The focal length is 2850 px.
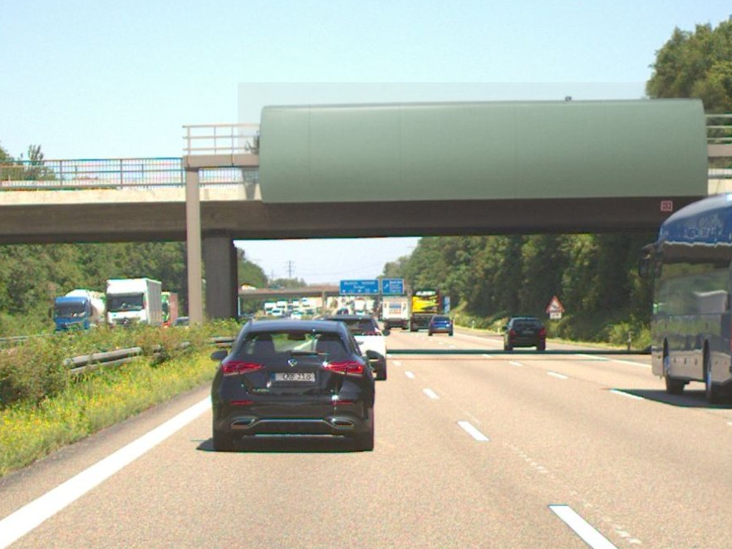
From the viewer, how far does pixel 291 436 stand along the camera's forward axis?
96.2ft

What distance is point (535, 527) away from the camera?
65.9ft

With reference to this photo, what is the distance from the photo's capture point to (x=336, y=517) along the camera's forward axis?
20947mm

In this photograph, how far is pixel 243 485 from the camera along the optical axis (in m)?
25.3

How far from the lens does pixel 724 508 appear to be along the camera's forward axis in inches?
883

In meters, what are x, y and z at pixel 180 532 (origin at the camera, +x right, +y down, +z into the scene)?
(-1.28, 1.77, 19.60)

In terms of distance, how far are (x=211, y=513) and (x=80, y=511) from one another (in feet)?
3.27

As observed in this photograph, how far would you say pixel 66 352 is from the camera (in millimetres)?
42261

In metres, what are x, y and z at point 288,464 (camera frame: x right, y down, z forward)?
(-0.77, 1.88, 28.36)

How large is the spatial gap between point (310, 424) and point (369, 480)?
3273 millimetres

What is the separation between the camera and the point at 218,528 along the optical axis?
65.0 feet

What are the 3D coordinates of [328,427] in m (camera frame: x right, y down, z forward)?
(-0.38, 1.55, 28.99)

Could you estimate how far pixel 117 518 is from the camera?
20.6 meters

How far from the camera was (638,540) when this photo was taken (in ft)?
63.1

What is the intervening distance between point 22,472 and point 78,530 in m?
6.42
